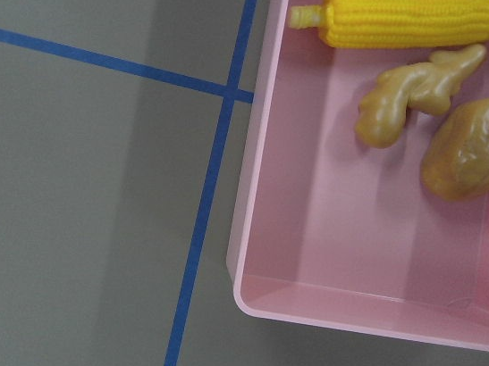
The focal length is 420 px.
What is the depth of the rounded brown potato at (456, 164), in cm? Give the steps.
Real size ~ 7.7 cm
Edge pixels: (456, 108), (456, 200)
Size in the image = 200 - 108 = 92 px
Distance from the camera = focal length * real size / size in the image = 420 * 7.7 / 92 = 35.2 cm
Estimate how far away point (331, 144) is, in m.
0.356
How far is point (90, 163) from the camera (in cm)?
33.6
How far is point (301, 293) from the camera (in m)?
0.324
